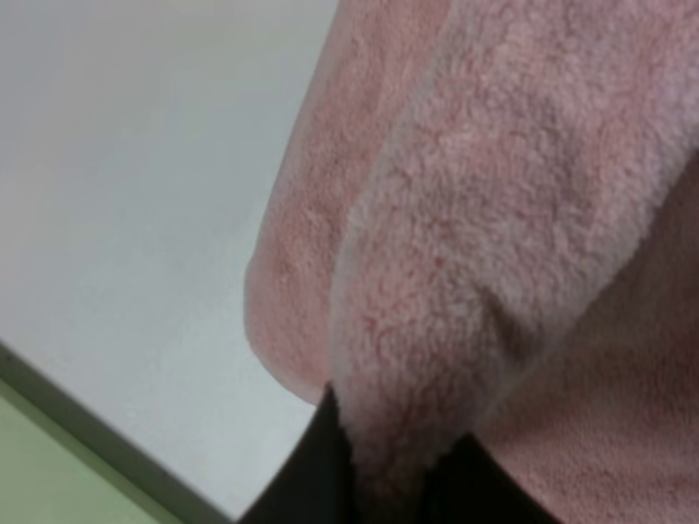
Could you estimate how far point (73, 166) is from the camera? Measure in centimetres. -> Judging by eye, point (73, 166) is 23.3 cm from the camera.
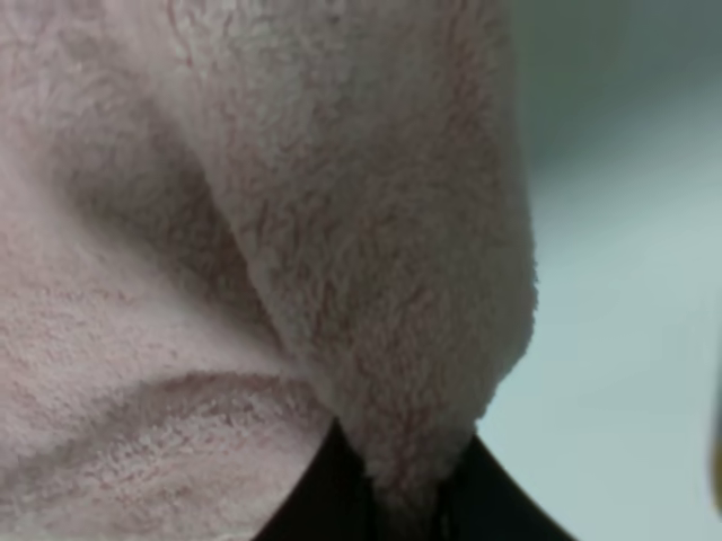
Could you estimate how far point (595, 442) is from the camera? Measure in centimetres. -> Judging by eye, point (595, 442) is 18.7 cm from the camera.
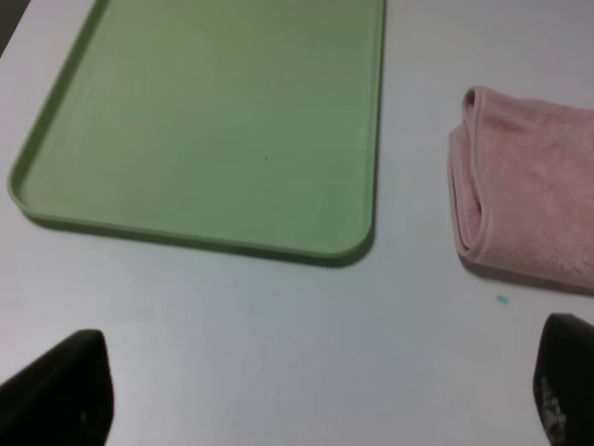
Could you estimate how far point (559, 364) is from the camera? Measure in centimetres. -> Judging by eye, point (559, 364) is 10.0 cm from the camera.
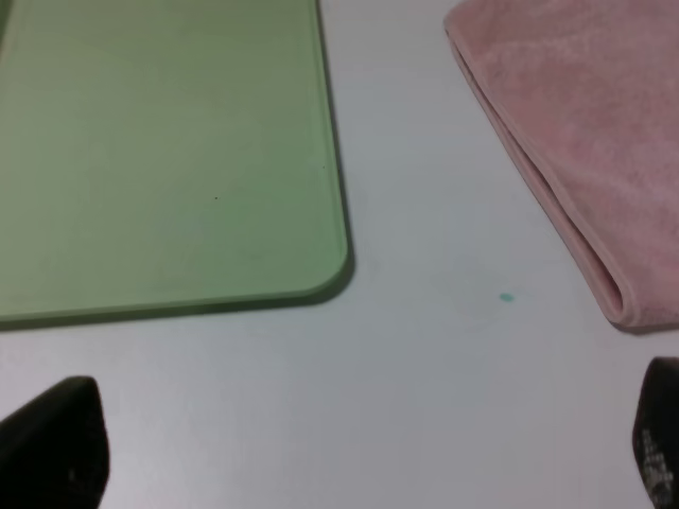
Could you estimate how far point (340, 451) is from the camera? Measure in centimetres. -> Judging by eye, point (340, 451) is 34.6 cm from the camera.
